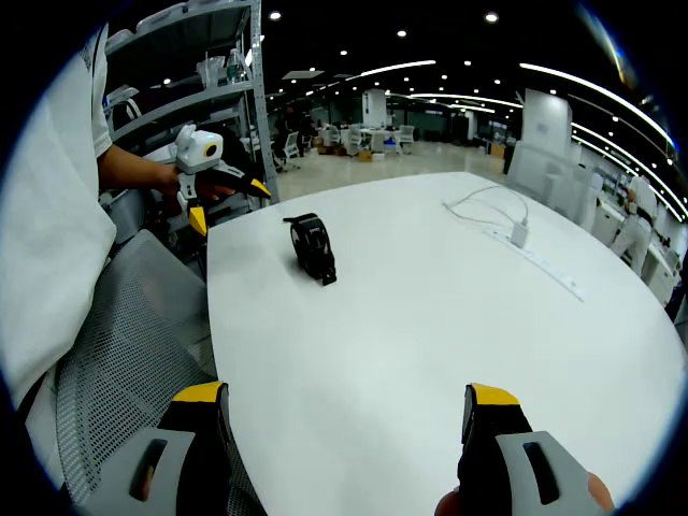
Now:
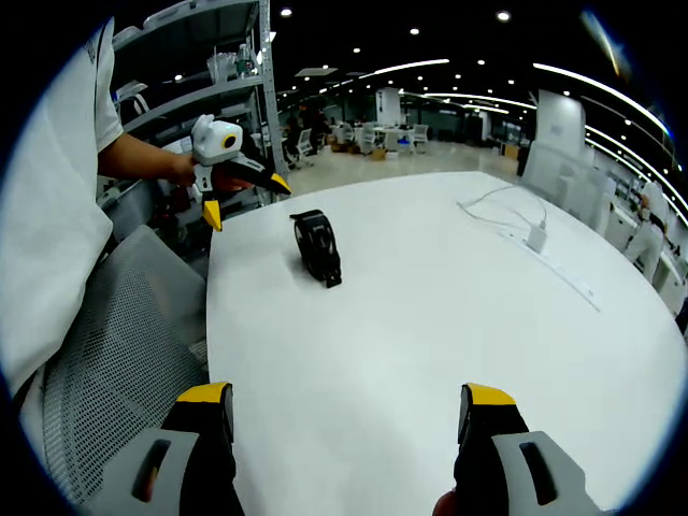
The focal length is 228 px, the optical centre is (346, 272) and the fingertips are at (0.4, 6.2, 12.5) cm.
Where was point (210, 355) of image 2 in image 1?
[214, 354]
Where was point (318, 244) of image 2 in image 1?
[314, 245]
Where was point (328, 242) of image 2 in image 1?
[323, 243]
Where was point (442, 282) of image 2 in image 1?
[430, 278]
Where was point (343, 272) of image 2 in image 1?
[338, 271]
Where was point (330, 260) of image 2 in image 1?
[325, 260]
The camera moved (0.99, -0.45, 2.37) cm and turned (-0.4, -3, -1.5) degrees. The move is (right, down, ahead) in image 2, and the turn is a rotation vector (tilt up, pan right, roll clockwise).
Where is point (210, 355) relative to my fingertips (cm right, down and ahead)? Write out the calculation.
Match in image 1: (214, 354)
Lens distortion: too large to triangulate
Depth ≈ 22.5 cm
Right of the camera ≈ -16.3 cm
Down from the camera ≈ 9.9 cm
From the fingertips = (right, down, depth) - fingertips = (-16.3, 9.9, 22.5) - (0.4, 6.2, 12.5) = (-16.7, 3.7, 10.0) cm
Is that point where the fingertips would close? no
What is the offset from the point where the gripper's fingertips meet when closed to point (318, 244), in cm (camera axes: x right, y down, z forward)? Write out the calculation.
Match in image 1: (314, 245)
Lens distortion: small
Corrected for the turn = (314, 245) rotated by (0.4, 3, 1.5) degrees = (327, 243)
Parallax in x = 327 - 318 = 9 px, too small to triangulate
Depth ≈ 30.7 cm
Right of the camera = (x - centre x) × depth / focal length = (318 - 346) × 30.7 / 228 = -3.8 cm
Down from the camera = (y - centre y) × depth / focal length = (244 - 272) × 30.7 / 228 = -3.8 cm
From the fingertips = (right, down, depth) - fingertips = (-3.8, -3.8, 30.7) - (0.4, 6.2, 12.5) = (-4.2, -10.0, 18.2) cm
Is that point where the fingertips would close? no
